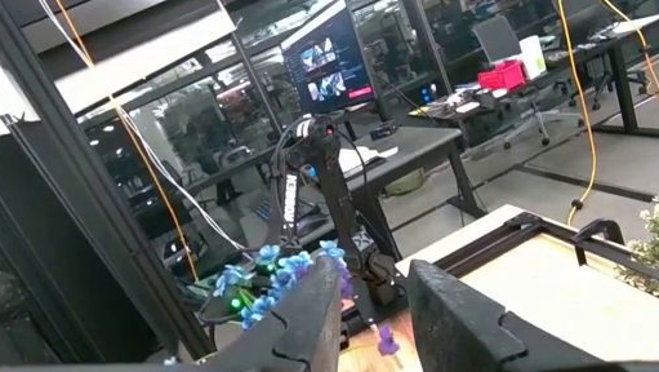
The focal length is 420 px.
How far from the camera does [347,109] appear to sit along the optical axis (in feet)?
4.75

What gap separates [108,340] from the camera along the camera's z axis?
271.9cm

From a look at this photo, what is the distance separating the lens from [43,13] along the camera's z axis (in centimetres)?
302.7

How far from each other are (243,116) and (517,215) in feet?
9.91

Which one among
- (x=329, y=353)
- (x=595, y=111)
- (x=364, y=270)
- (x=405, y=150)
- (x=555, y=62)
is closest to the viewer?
(x=329, y=353)

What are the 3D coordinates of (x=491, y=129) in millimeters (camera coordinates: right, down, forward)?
(1611, -552, 4099)

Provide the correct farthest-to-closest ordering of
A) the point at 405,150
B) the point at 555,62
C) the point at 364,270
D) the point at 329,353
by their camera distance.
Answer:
the point at 555,62 > the point at 405,150 > the point at 364,270 > the point at 329,353

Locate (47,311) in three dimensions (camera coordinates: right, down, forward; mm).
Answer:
(-1674, 747, 2467)

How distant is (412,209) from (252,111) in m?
1.61

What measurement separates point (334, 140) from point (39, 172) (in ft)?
8.01

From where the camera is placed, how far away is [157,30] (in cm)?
346.3

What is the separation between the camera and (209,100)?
3610 mm

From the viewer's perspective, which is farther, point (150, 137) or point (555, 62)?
point (150, 137)

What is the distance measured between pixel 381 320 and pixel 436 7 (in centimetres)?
362.6

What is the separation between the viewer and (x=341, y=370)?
756 millimetres

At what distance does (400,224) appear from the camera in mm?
3288

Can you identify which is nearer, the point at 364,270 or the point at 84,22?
the point at 364,270

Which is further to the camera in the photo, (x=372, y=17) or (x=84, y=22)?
(x=372, y=17)

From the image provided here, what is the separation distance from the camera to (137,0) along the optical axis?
330.1 cm

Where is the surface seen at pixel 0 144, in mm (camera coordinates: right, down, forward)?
(-1905, -241, 2454)

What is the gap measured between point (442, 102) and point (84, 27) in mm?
2741

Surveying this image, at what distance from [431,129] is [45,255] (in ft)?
7.83

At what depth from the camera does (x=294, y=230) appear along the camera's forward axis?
727 millimetres
